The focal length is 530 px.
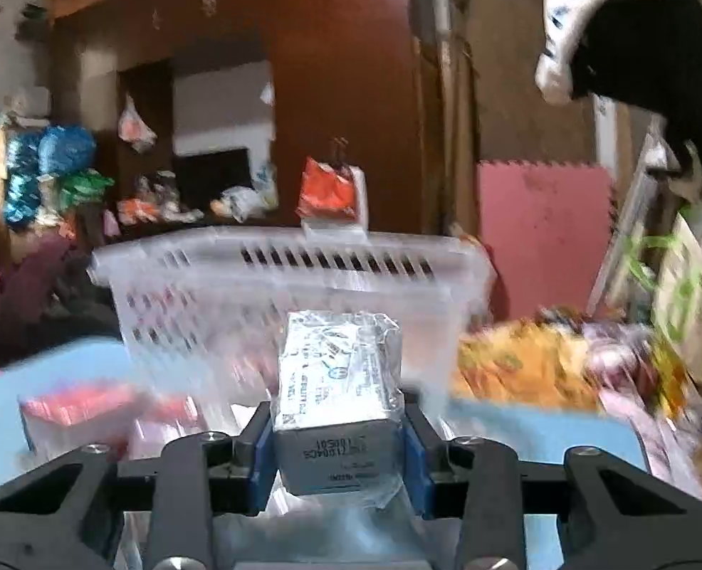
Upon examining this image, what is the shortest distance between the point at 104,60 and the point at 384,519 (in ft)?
11.88

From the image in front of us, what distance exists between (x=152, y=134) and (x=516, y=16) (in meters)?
2.41

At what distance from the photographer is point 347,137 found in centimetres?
255.6

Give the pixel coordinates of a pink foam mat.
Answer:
[545, 227]

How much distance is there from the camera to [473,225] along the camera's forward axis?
277.0cm

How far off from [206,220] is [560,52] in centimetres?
237.7

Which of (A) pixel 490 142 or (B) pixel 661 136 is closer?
(B) pixel 661 136

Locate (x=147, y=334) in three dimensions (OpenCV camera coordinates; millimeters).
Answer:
(-149, 36, 369)

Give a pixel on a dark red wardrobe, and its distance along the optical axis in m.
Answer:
(346,99), 2.517 m

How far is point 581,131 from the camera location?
261.6cm

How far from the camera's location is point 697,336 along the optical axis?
80.4 cm

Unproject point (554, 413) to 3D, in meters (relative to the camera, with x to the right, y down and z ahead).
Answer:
(0.170, 0.107, 0.413)

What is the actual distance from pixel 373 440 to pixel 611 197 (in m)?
2.83

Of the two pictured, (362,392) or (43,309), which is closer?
(362,392)

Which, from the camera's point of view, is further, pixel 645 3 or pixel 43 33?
pixel 43 33

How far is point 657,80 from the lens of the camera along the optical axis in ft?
3.44

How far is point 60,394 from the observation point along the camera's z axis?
0.31m

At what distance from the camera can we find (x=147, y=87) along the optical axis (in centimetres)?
323.4

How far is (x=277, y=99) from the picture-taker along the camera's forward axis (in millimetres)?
2654
